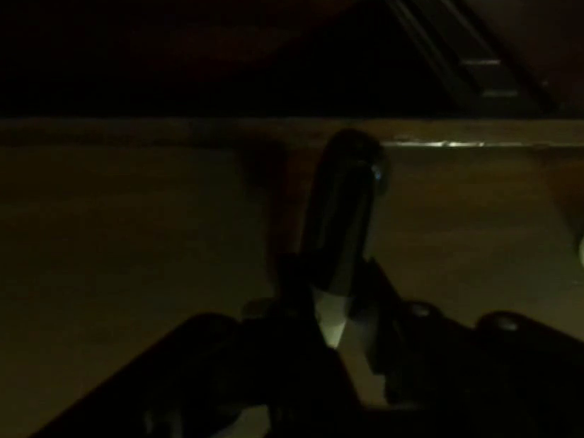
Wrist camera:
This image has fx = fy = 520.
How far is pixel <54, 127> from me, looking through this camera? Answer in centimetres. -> 12.8 centimetres.
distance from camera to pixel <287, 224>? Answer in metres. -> 0.180 metres.
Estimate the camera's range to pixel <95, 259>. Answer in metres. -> 0.173 metres.
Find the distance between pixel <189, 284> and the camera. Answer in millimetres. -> 196 millimetres.
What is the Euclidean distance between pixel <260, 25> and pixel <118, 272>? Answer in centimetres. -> 13.4 centimetres.
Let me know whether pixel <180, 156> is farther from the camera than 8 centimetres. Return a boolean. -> True
